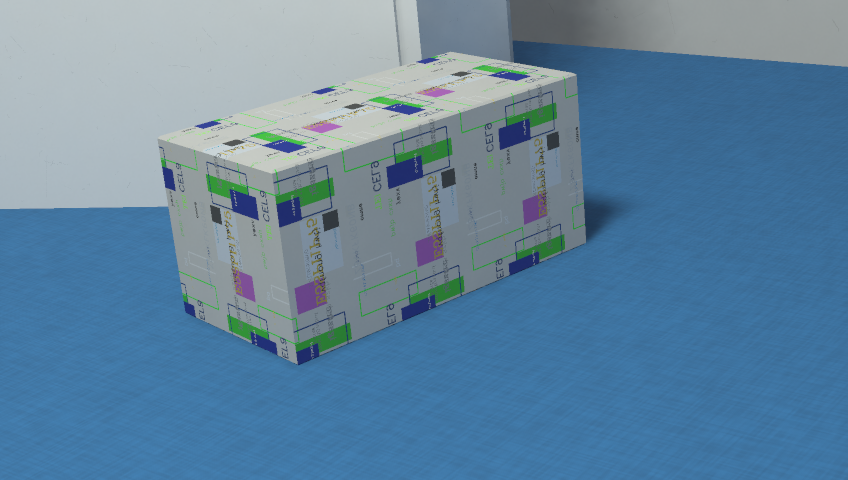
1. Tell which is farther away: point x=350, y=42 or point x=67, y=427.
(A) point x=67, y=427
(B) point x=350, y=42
(B)
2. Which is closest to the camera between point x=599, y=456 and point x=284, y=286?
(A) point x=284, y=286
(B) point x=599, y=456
(B)
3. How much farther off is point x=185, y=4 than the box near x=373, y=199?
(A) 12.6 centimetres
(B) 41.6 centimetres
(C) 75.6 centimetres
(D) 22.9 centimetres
(A)
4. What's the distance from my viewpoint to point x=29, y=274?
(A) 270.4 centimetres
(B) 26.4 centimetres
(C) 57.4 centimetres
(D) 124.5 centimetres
(C)
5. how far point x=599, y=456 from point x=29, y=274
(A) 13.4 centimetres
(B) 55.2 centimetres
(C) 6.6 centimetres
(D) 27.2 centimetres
(D)
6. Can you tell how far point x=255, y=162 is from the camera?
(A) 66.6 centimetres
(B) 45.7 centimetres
(B)
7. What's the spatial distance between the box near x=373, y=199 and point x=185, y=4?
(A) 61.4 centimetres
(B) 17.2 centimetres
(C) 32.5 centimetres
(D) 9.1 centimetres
(B)
